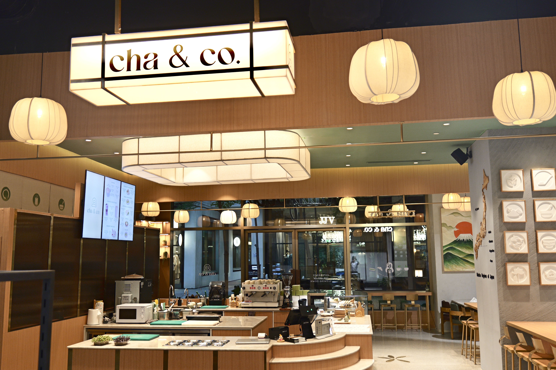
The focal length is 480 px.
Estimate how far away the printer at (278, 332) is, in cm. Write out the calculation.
Opposite edges: (268, 334), (289, 331)
True size ≈ 23.7 cm
Apparent size = √((289 − 268)² + (334 − 331)²) = 21 px
Depth = focal length × true size / apparent size = 480 × 23.7 / 21 = 541.7 cm
